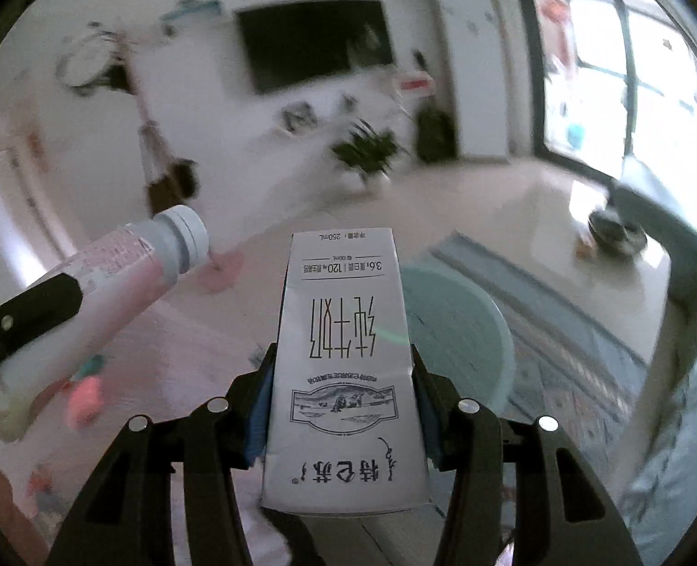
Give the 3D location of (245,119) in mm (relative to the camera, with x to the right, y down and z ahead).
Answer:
(-623, -990, 1419)

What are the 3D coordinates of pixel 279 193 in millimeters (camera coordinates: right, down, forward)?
(-467, -607, 1794)

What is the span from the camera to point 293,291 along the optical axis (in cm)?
12.2

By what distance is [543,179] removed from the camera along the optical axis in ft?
5.82

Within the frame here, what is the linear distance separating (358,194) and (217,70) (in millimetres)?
1331

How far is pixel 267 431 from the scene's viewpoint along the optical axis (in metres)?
0.08

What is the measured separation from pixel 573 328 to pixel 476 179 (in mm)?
1732

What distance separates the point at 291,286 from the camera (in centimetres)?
12.4

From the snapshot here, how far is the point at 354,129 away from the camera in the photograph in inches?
71.48

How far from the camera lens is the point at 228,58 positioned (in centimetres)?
113.6

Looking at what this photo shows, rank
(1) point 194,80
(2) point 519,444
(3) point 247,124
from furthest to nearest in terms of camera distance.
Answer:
(3) point 247,124
(1) point 194,80
(2) point 519,444

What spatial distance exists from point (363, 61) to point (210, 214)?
149.2 cm

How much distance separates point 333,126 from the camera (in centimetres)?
173.4

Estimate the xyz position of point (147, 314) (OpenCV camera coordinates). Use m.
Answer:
(-0.235, 0.036, 0.269)

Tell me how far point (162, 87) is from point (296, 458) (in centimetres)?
181.1

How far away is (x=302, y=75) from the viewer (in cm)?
139.5

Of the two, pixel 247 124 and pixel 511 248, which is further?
pixel 247 124

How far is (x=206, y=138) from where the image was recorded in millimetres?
1352

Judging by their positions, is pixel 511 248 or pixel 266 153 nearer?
pixel 511 248

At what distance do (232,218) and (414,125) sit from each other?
1.62 m

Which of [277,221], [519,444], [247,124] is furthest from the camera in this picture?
[277,221]

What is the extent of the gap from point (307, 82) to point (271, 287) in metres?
1.30

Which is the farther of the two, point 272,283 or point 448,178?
point 448,178
